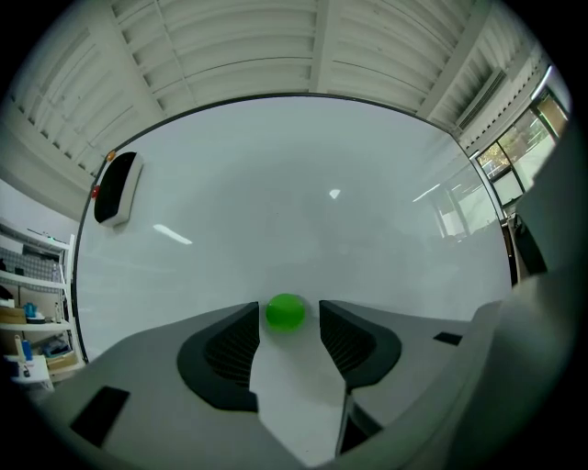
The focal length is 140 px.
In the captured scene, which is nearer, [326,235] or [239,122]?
[326,235]

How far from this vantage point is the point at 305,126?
0.177m

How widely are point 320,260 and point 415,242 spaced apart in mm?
123

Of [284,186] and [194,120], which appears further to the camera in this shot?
[194,120]

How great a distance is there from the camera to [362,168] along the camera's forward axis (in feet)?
0.518

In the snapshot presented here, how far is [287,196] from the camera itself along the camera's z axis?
0.135 m

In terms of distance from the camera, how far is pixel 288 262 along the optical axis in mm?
116

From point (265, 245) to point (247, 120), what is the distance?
0.199 meters

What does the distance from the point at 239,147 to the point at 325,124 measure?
139mm

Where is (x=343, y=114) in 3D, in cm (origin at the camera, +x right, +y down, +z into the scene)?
(9.4, -22.3, 20.2)

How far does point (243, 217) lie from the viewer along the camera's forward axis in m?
0.126

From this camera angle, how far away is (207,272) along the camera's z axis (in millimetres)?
108

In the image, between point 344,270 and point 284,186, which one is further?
point 284,186

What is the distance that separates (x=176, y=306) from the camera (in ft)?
0.314

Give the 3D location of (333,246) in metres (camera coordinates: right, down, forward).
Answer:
(0.038, 0.012, 0.124)

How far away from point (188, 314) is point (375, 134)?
1.160 ft

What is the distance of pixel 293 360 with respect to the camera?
0.299 feet
